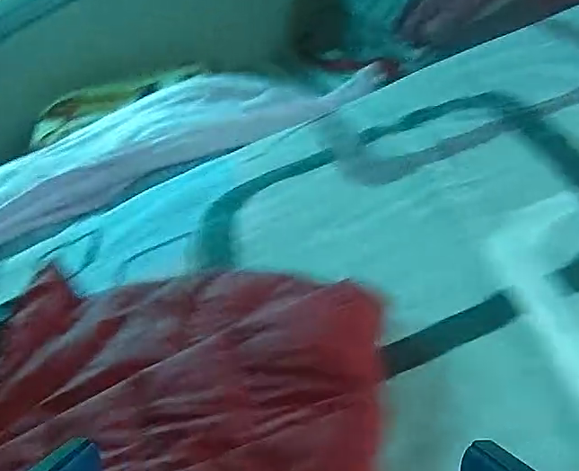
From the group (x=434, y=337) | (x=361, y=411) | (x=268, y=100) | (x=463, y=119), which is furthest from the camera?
(x=268, y=100)

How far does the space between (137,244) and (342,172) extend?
0.170 metres

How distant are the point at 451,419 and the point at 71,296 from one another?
0.278m

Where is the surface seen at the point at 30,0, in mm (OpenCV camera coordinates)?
(-703, -651, 1663)

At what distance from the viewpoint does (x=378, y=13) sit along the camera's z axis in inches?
53.18

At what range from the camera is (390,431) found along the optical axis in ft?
0.915

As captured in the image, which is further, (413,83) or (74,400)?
(413,83)

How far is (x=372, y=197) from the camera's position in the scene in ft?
1.469

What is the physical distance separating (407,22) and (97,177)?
2.487 feet

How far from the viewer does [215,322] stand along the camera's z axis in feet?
1.210

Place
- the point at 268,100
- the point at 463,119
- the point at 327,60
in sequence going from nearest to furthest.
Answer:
the point at 463,119
the point at 268,100
the point at 327,60

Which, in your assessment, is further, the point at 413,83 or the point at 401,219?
the point at 413,83

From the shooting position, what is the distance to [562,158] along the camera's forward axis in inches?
15.79

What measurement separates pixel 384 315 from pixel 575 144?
18.3 cm

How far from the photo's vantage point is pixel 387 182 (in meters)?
0.456

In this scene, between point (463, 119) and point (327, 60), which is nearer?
point (463, 119)

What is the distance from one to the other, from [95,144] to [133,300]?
46.9 cm

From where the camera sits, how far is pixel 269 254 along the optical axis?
43.8 cm

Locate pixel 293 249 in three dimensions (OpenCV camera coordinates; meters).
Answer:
(0.002, 0.009, 0.432)

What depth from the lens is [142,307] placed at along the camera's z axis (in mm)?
405

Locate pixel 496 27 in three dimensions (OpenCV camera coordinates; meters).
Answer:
(0.378, -0.385, 1.153)

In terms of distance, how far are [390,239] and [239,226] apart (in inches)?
5.12

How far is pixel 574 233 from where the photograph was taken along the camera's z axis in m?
0.340
